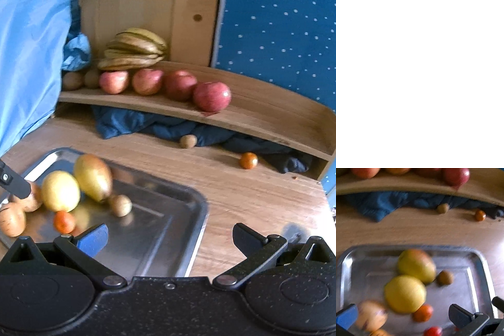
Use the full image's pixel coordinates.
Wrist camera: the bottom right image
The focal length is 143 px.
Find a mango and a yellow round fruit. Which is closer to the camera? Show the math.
Mango: at (417, 265), depth: about 22.0 cm
Yellow round fruit: at (405, 294), depth: about 19.8 cm
Compare the depths: 19.8 < 22.0
Closer to the camera: yellow round fruit
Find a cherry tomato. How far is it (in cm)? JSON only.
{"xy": [432, 333], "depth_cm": 21.1}
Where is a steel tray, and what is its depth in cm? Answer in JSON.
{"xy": [344, 272], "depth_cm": 23.7}
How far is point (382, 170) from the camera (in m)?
0.276
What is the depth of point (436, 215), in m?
0.334
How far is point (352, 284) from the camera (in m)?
0.241
